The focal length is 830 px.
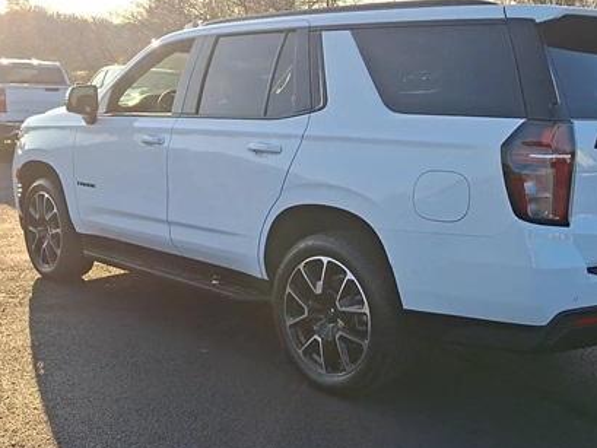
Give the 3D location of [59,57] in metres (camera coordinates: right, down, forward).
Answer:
(-12.16, -8.48, 42.78)

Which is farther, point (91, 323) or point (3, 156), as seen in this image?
point (3, 156)

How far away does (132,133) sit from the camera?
5204 millimetres

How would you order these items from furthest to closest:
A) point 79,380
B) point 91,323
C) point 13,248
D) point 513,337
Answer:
1. point 13,248
2. point 91,323
3. point 79,380
4. point 513,337

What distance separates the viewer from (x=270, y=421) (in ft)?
12.6

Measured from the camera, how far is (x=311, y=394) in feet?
13.6

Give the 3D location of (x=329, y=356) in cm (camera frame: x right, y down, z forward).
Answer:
(15, 66, 413)

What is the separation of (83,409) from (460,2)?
2596 mm

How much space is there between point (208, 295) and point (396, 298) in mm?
2462

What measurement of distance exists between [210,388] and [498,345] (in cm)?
151

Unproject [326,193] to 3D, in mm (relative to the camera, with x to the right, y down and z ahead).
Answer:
(133, -147, 3945)

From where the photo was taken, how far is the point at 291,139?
415cm

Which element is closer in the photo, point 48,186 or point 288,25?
point 288,25

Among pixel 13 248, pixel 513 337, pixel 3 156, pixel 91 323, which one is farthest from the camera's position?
pixel 3 156

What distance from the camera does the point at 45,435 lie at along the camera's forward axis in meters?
3.70

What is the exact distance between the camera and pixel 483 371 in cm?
447

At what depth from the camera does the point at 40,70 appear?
16260 mm

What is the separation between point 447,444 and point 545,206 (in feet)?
3.71

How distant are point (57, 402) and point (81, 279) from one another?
2.31 meters

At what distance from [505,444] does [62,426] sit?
6.50 ft

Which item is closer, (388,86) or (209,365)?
(388,86)

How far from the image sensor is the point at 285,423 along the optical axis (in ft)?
12.5

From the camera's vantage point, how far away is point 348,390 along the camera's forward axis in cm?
402
